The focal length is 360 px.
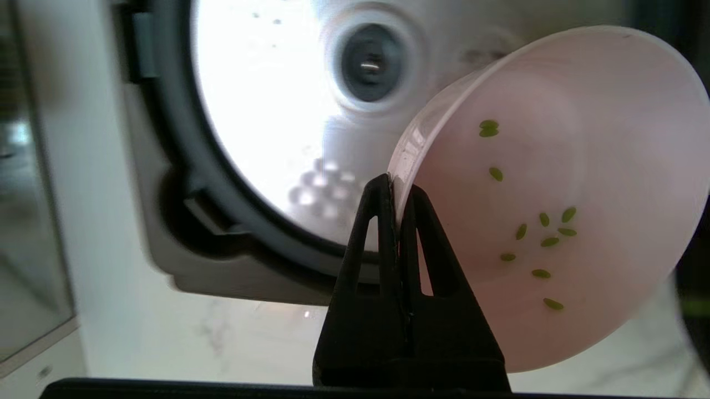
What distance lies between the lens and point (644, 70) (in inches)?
4.93

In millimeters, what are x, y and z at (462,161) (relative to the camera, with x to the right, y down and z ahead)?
(54, -21, 180)

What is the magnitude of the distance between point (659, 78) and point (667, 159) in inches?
1.55

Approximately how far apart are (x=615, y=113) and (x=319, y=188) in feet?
0.473

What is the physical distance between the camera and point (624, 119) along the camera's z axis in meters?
0.151

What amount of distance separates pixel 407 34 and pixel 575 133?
9.3 cm

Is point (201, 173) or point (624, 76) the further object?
point (201, 173)

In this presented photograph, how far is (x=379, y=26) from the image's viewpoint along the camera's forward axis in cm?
17.7

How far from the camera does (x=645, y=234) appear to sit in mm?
158

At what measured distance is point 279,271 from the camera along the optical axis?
20.5 centimetres

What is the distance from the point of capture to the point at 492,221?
0.189 meters

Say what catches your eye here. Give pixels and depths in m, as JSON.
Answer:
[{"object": "pink bowl", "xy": [554, 199], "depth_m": 0.185}]

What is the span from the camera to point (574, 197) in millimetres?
182

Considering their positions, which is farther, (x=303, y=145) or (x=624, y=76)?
(x=303, y=145)

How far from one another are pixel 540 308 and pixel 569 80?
0.107 metres

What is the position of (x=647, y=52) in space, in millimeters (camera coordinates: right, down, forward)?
(95, -49, 117)

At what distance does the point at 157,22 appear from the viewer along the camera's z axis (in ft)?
0.578
